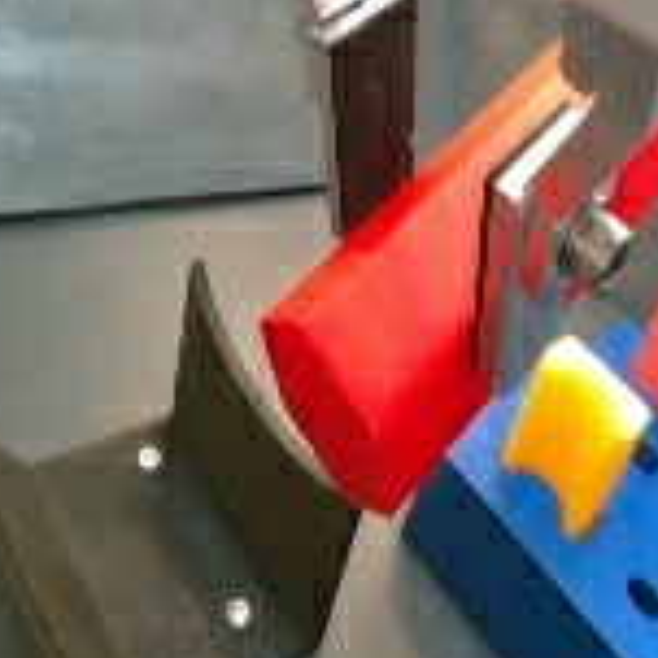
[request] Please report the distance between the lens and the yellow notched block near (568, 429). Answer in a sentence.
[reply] The yellow notched block near (568, 429) is at a depth of 31.0 cm.
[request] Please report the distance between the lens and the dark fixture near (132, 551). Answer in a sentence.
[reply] The dark fixture near (132, 551) is at a depth of 29.4 cm.
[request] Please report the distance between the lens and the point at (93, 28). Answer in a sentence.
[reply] The point at (93, 28) is at a depth of 47.1 cm.
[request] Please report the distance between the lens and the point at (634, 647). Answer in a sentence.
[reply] The point at (634, 647) is at a depth of 27.1 cm.
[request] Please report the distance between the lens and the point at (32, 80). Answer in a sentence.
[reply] The point at (32, 80) is at a depth of 44.3 cm.
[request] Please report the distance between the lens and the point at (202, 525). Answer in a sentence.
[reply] The point at (202, 525) is at a depth of 31.2 cm.
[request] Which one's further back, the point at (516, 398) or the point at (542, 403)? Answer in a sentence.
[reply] Comparing how far the point at (516, 398) and the point at (542, 403) are from the camera, the farther is the point at (516, 398).
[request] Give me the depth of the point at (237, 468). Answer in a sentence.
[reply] In camera coordinates, the point at (237, 468) has a depth of 31.2 cm.
